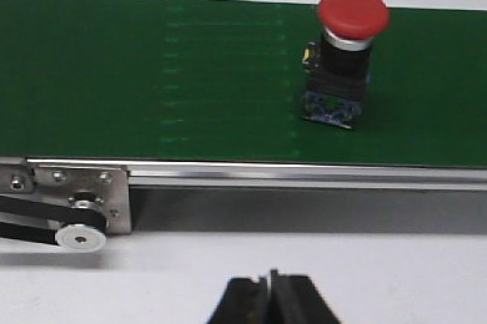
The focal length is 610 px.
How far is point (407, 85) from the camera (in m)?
0.398
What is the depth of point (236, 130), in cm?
36.0
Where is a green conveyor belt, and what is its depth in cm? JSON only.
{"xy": [30, 72], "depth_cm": 37.2}
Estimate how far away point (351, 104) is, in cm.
35.5
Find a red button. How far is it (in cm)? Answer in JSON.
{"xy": [355, 14], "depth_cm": 32.6}
